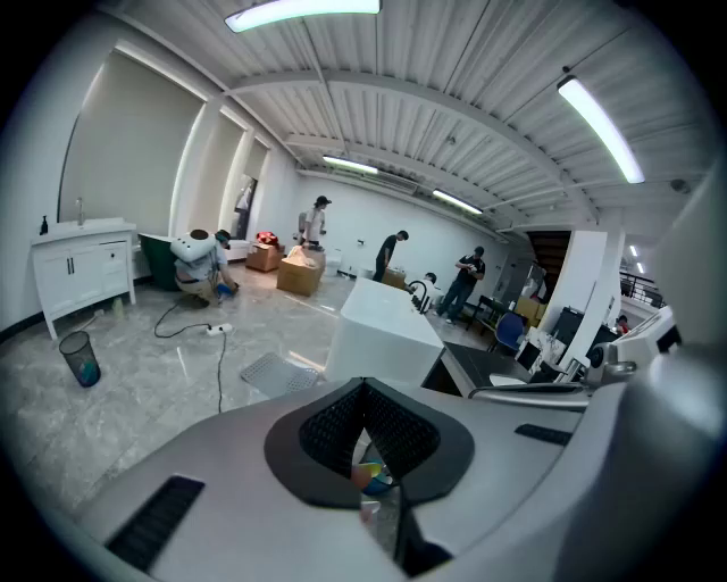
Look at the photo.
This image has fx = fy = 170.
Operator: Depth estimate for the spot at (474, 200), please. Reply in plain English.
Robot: It's 3.30 metres away.
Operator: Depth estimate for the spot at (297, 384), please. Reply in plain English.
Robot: It's 1.09 metres away.
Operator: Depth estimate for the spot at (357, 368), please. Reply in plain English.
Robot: It's 1.16 metres away.
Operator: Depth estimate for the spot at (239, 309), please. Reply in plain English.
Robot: It's 1.69 metres away.
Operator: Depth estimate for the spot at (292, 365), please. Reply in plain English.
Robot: It's 1.26 metres away.
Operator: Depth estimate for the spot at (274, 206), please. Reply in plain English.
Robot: It's 3.83 metres away.
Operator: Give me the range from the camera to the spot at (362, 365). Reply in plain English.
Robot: That's 1.14 metres.
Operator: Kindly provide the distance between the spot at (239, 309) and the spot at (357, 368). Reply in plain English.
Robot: Roughly 1.50 metres in a straight line.
